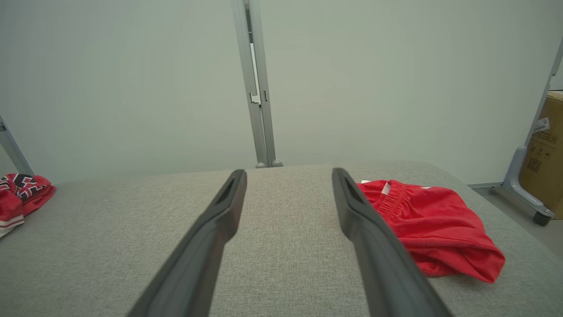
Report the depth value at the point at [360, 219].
78 mm.
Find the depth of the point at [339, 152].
It's roughly 779 mm from the lens.
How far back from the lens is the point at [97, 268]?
That's 265 mm.
